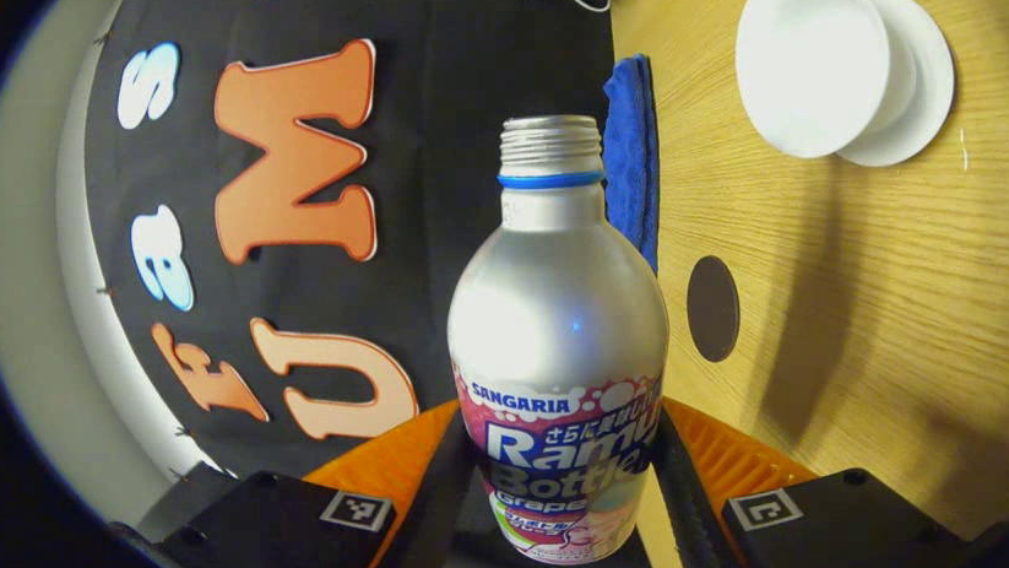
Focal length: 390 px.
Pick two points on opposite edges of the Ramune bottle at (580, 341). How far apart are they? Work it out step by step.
Actual span ≈ 5.9 cm
Endpoints: (448, 341), (667, 341)
Span in pixels = 667 - 448 = 219 px
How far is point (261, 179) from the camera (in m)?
0.466
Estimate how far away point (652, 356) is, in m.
0.098
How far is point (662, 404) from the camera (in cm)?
13.1
